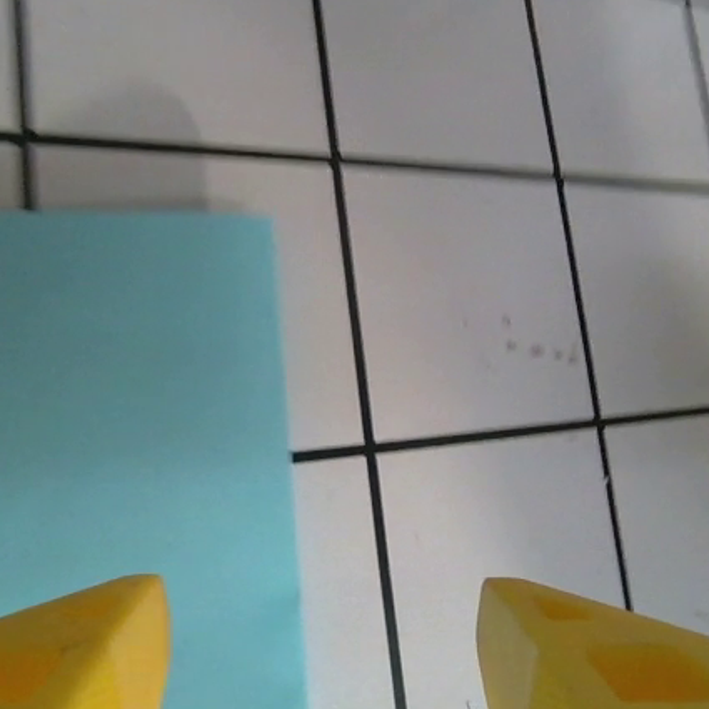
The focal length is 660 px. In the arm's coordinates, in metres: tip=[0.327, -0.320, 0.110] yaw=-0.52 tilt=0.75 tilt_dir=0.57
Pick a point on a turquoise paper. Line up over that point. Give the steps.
Turquoise paper: pixel (104, 419)
Where the gripper would land: (173, 551)
Gap right in the image ≈ -0.021 m
Gap up in the image ≈ 0.036 m
Image right, in the arm's axes = (cos(yaw), sin(yaw)) = (cos(-0.52), sin(-0.52)) = (0.868, -0.497)
Image up, in the arm's axes = (-sin(yaw), cos(yaw)) = (0.497, 0.868)
Move = gap right * image right + gap up * image up = -0.021 * (0.868, -0.497) + 0.036 * (0.497, 0.868) = (0.000, 0.042) m
Goal = tip + move = (0.327, -0.320) + (0.000, 0.042) = (0.327, -0.278) m
Length of the move = sqrt(0.000^2 + 0.042^2) = 0.042 m
Lined up before moving (within 0.02 m)? 0.042 >= 0.02, so no
